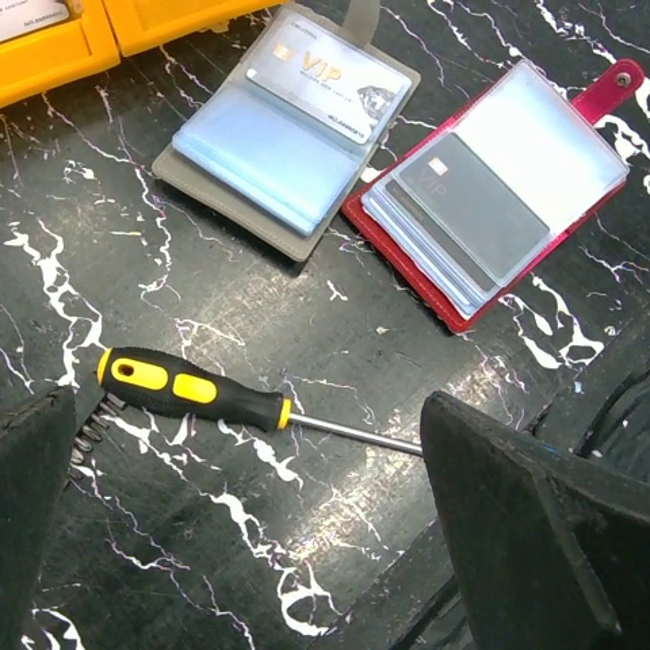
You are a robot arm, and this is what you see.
Left or right: where is the black-and-yellow screwdriver relative to the jaws? Reply in plain English.
The answer is left.

Along the approach direction, how far must the gripper still advance to reach the black-and-yellow screwdriver? No need to be exact. Reply in plain English.
The black-and-yellow screwdriver: 89 mm.

Is the red card holder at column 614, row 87 at a distance of less than 610 mm from the tips of the gripper fingers? (Y/N)
Y

What's the approach-axis offset to the credit card at column 306, row 67 from the fingertips? No need to be exact. Reply in plain English.
Estimated 277 mm.

